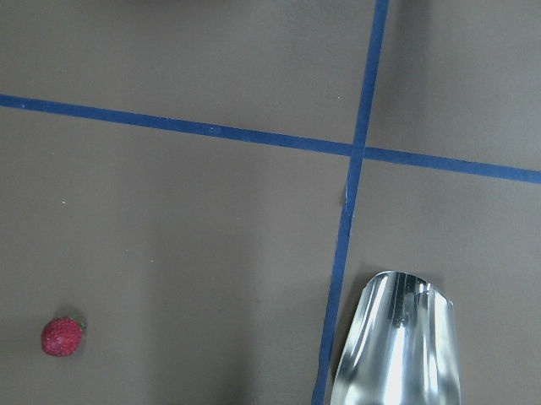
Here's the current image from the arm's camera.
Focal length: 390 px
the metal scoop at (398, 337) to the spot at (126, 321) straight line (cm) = 23.0
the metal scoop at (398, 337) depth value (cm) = 31.9
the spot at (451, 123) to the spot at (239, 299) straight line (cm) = 23.1
